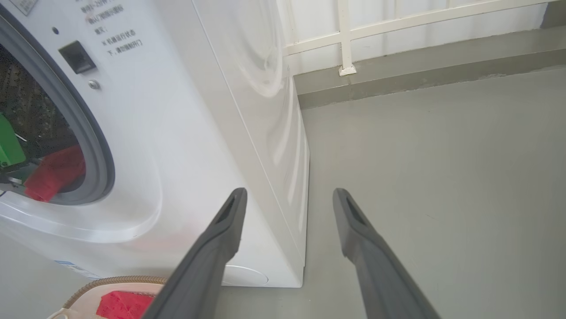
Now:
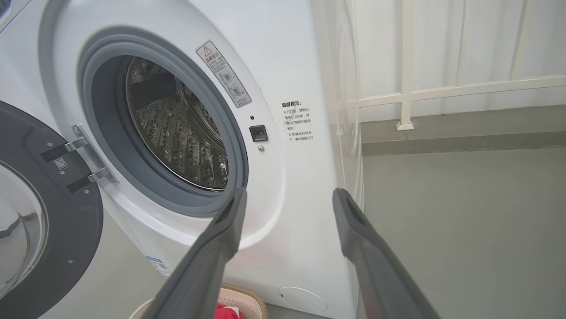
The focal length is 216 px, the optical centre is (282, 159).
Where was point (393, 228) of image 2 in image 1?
[339, 178]
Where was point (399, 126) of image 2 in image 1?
[341, 71]
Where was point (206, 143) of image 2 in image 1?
hidden
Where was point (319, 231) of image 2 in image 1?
[219, 197]
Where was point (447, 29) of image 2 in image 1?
out of view
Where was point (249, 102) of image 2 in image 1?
[36, 1]
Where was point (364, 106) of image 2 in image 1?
[302, 51]
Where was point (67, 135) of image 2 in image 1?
out of view
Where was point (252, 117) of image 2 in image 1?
[55, 29]
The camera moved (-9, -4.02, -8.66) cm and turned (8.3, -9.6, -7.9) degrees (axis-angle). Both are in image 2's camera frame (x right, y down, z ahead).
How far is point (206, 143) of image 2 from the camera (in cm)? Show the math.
Match in image 1: hidden, so can't triangulate
Depth by eye ≈ 71.3 cm
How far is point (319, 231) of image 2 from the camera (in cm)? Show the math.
Match in image 1: (219, 197)
Lens distortion: small
Corrected for the turn = (219, 197) rotated by (-8.3, 9.6, 7.9) degrees = (249, 222)
Parallax in x = 249 - 319 = -70 px
Pixels from centre = 249 - 282 = -33 px
Depth = (focal length · move right - pixels from centre · move ahead) / parallax = (216 · (-9) - (-33) · (-8.66)) / (-70) = (-1944 - 285.78) / (-70) = -2229.78 / (-70) = 31.9 cm
